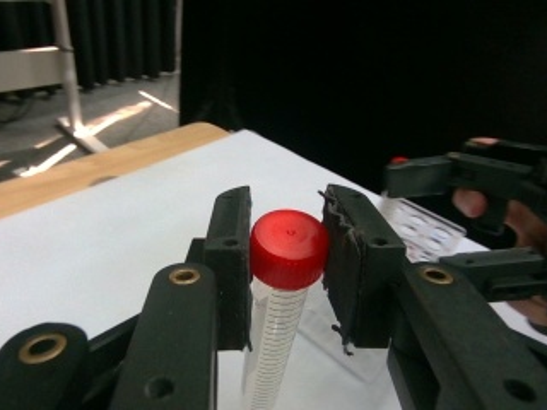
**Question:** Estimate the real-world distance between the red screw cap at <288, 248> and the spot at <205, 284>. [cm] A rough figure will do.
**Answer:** ~3cm

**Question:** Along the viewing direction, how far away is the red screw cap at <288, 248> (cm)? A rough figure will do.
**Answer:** ~9cm

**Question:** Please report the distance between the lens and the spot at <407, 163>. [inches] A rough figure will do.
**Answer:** ~10in

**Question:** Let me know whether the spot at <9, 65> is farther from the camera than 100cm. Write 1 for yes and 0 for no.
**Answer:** 1

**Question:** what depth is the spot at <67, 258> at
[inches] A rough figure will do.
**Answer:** ~13in

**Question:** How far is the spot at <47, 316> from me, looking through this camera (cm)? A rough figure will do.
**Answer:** ~28cm

